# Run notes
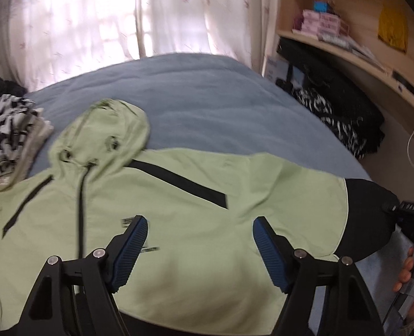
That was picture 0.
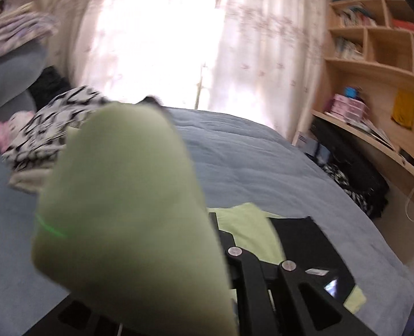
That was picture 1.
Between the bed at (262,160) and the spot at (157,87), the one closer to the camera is the bed at (262,160).
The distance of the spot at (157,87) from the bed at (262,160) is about 40 inches.
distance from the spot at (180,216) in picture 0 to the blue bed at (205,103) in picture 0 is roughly 13 inches
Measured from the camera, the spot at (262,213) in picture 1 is 15 inches away.
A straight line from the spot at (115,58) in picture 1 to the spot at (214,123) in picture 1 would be 39 inches long.
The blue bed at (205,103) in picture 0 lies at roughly 18 inches from the camera.
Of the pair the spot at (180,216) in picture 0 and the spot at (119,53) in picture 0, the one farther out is the spot at (119,53) in picture 0.
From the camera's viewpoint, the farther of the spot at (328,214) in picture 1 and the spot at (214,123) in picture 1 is the spot at (214,123) in picture 1.
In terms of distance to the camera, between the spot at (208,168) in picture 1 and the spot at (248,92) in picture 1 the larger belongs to the spot at (248,92) in picture 1.
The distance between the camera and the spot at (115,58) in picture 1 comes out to 42 inches.
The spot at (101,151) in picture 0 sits 12 inches from the camera.
